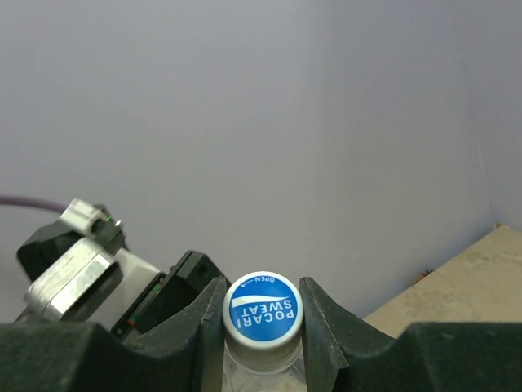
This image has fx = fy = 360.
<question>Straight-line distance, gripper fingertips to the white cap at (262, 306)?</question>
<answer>I'd put it at 0.026 m.</answer>
